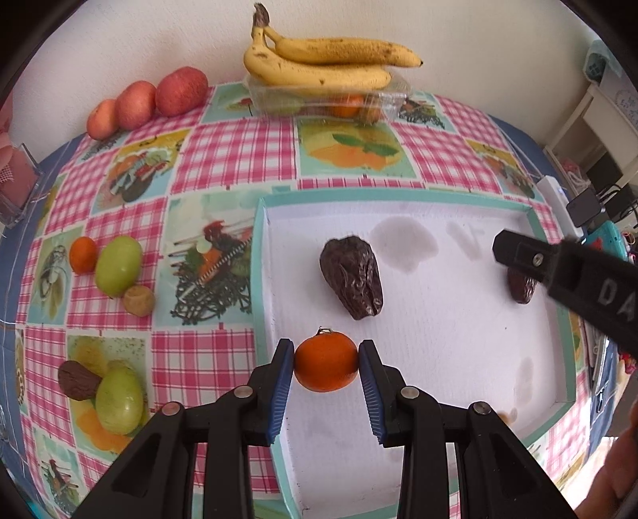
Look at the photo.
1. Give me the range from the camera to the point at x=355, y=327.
The camera depth at the point at x=355, y=327 is 16.5 cm.
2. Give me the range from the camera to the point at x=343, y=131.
The camera depth at the point at x=343, y=131 is 23.4 cm.
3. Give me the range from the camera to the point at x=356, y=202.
The camera depth at the point at x=356, y=202 is 18.3 cm.
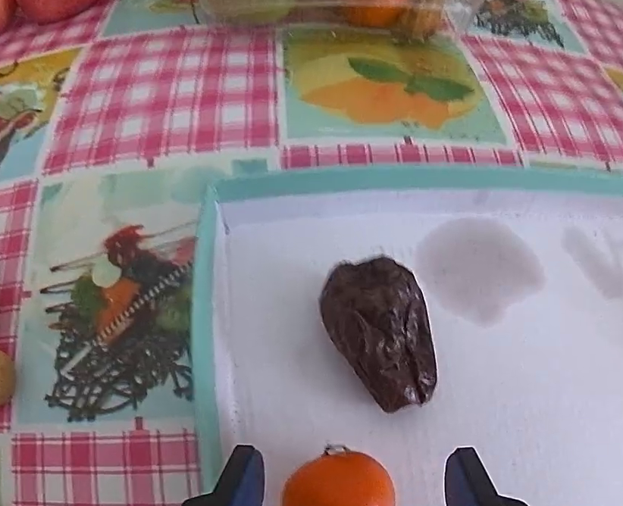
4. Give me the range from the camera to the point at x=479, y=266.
The camera depth at the point at x=479, y=266 is 19.3 cm.
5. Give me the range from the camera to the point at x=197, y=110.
The camera depth at the point at x=197, y=110 is 22.7 cm.
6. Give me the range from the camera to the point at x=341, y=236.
The camera depth at the point at x=341, y=236 is 19.6 cm.
